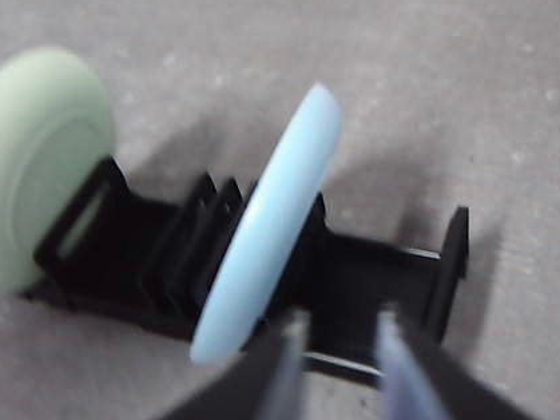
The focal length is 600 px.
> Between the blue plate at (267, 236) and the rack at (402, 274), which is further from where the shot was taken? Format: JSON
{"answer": "rack"}
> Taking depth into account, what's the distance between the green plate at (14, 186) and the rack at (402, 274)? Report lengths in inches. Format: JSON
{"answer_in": 11.2}
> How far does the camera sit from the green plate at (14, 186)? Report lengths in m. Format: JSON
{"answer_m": 0.406}
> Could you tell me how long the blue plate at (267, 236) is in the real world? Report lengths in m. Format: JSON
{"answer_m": 0.177}
